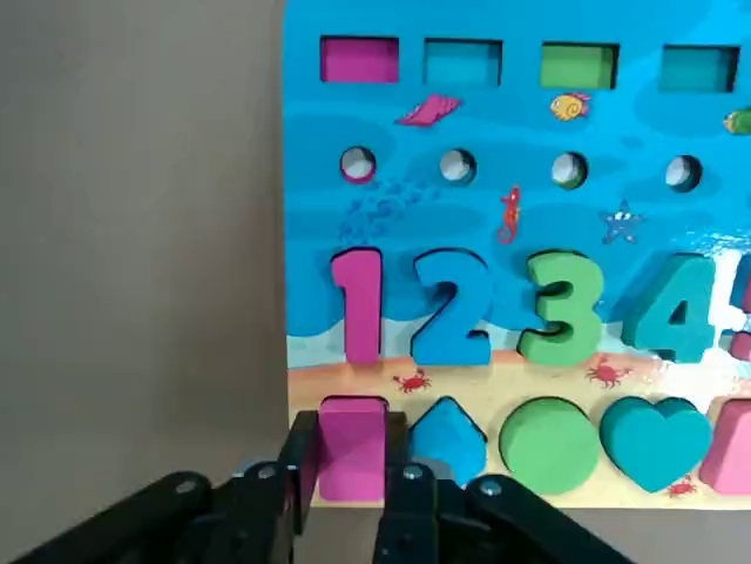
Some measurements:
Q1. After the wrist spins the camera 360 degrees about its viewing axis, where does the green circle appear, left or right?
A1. right

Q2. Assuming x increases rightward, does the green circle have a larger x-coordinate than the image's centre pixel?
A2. yes

